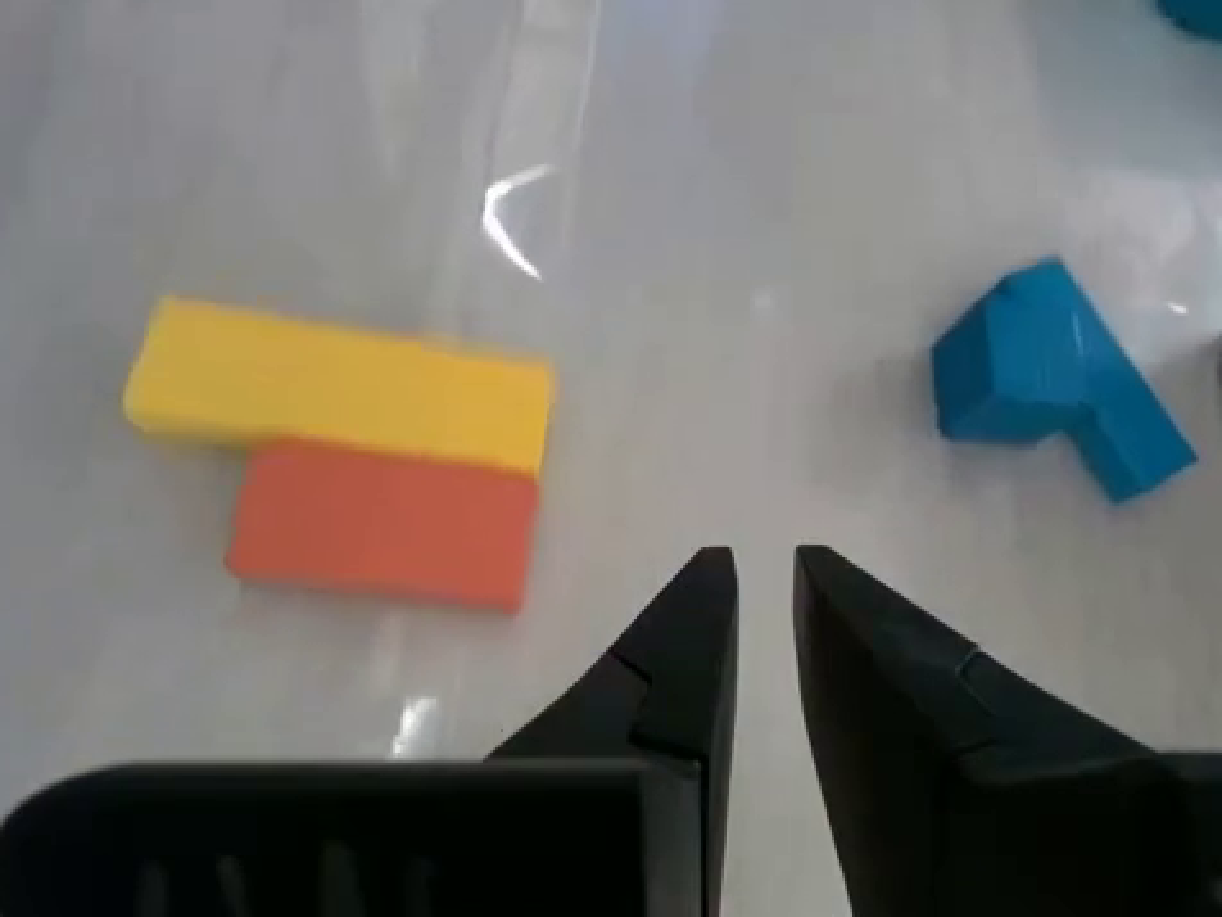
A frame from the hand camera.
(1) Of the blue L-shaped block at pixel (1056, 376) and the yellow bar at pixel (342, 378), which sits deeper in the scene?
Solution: blue L-shaped block
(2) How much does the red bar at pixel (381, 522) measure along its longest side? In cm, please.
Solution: 6.0
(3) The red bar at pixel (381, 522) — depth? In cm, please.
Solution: 17.6
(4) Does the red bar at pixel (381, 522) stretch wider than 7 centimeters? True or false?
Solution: False.
